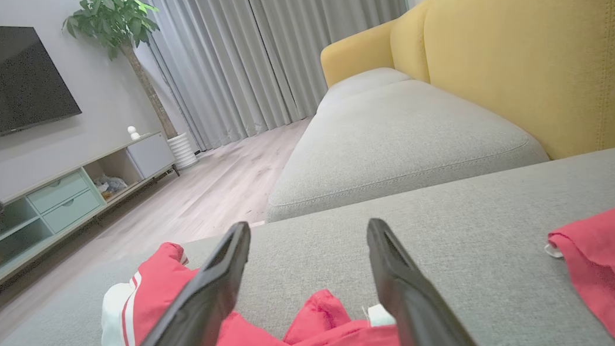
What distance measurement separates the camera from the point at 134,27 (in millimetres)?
2962

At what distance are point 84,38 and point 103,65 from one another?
0.865 ft

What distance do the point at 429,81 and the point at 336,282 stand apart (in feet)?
4.637

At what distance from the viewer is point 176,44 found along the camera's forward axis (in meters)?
3.627

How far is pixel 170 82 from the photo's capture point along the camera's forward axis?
3795mm

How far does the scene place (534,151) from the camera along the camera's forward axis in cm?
50.8

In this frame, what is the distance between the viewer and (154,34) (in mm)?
3611

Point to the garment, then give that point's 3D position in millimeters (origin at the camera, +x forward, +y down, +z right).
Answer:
(316, 316), at (194, 101, 6)

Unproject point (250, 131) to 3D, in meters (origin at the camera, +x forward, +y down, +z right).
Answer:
(3.904, -0.543, -0.754)

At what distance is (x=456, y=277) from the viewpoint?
0.217 m

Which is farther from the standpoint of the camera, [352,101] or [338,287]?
[352,101]

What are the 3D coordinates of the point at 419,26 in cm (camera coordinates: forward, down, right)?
(143.0, -67.8, 52.3)

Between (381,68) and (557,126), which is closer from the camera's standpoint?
(557,126)

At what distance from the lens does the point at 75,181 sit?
1.985 metres

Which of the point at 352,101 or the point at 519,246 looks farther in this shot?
the point at 352,101

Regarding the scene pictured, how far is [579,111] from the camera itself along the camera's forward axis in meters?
0.457

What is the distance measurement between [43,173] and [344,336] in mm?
2759

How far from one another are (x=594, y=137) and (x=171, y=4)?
4.078 m
